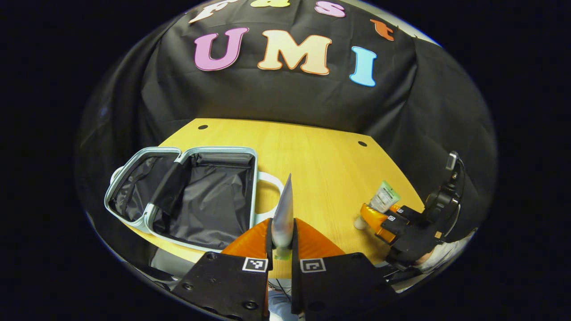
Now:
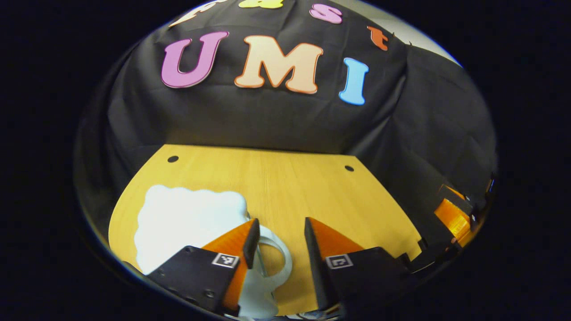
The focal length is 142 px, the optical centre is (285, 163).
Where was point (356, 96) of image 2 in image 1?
[366, 78]
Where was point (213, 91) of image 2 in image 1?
[240, 73]
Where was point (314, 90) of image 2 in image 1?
[326, 72]
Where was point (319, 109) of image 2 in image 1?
[331, 88]
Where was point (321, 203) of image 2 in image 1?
[327, 165]
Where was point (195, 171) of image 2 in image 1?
[218, 134]
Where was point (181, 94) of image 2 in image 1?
[213, 76]
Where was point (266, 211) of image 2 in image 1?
[271, 163]
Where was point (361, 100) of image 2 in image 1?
[372, 83]
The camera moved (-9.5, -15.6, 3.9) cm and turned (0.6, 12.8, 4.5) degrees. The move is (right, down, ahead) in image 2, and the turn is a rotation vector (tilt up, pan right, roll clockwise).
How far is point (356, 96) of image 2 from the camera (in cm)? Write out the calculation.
Match in image 1: (366, 78)
Lens distortion: too large to triangulate
Depth: about 60.3 cm
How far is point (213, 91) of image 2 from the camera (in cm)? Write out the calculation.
Match in image 1: (240, 73)
Lens distortion: too large to triangulate
Depth: about 45.6 cm
